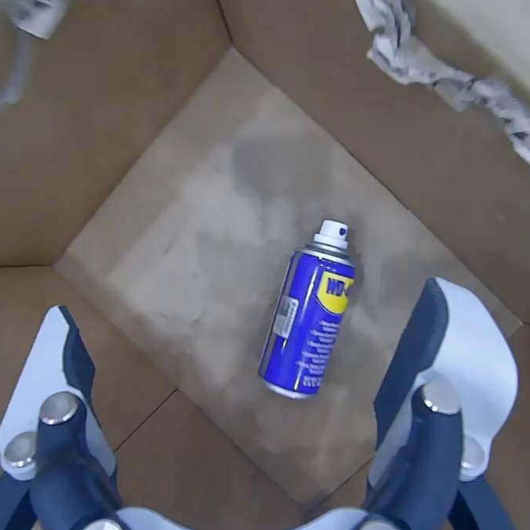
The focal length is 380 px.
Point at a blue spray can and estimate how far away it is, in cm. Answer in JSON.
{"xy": [309, 314], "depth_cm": 23.5}
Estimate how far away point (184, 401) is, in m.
0.290
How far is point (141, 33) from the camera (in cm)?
20.5
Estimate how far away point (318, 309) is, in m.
0.234
